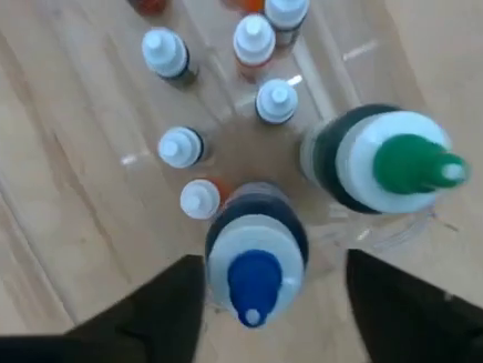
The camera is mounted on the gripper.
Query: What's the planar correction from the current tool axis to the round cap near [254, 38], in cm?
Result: In the tool frame, pointing the fingers straight at the round cap near [254, 38] calls for a shift of 0.6 cm to the left and 6.7 cm up.
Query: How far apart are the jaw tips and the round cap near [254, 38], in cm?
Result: The gap from the gripper tips to the round cap near [254, 38] is around 9.7 cm.
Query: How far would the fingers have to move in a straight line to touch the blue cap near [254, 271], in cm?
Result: The straight-line distance between the gripper tips and the blue cap near [254, 271] is 2.2 cm.
